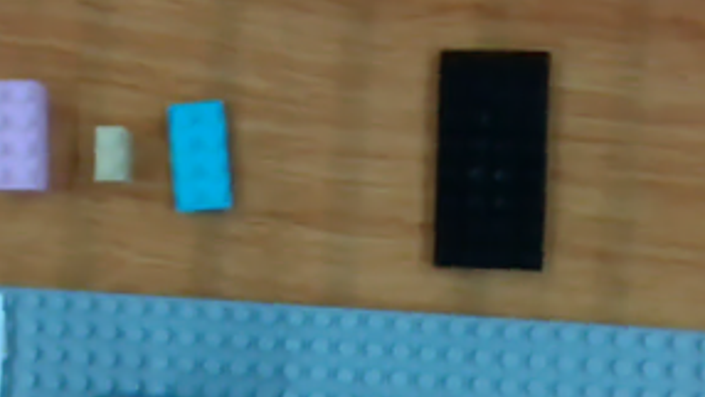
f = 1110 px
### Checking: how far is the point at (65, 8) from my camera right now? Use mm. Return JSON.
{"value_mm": 341}

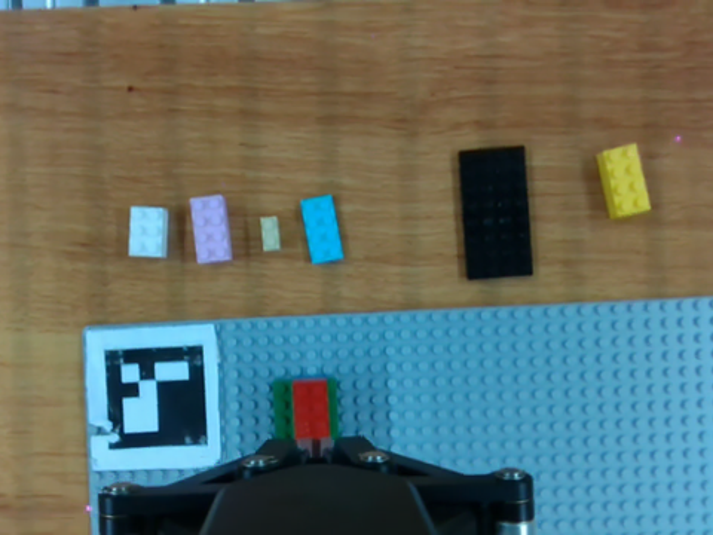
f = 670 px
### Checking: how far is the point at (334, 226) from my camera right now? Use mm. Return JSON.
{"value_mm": 335}

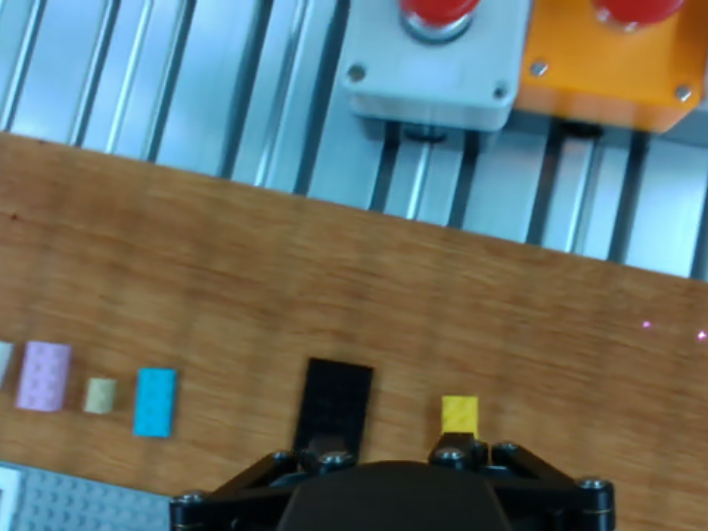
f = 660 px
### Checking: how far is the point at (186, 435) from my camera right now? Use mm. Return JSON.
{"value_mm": 331}

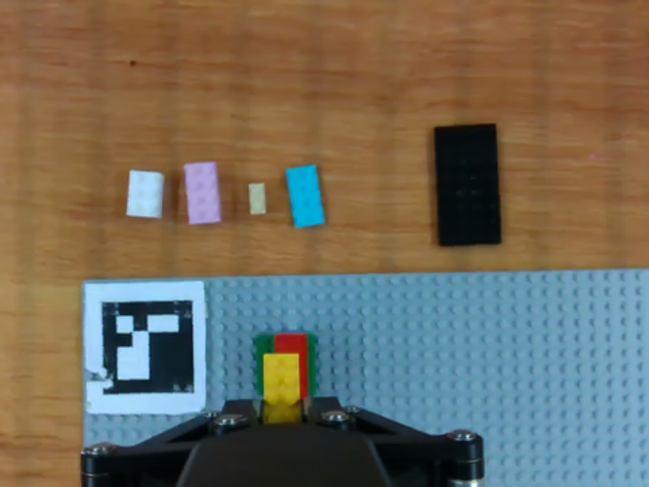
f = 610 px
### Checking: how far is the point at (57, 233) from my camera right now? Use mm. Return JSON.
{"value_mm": 333}

